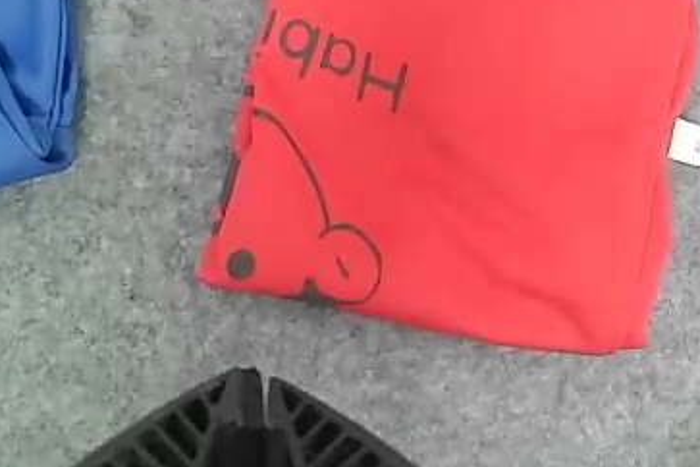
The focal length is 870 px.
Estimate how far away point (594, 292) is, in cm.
29.0
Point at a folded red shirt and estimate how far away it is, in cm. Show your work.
Pixel: (469, 80)
Edges: (264, 28), (674, 130)
Size in the image = sqrt((674 - 264)^2 + (130 - 28)^2) = 422 px
Physical size ≈ 14.3 cm
Distance = focal length * physical size / size in the image = 870 * 14.3 / 422 = 29.5 cm
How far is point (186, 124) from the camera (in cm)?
29.1
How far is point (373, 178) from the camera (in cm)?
28.7
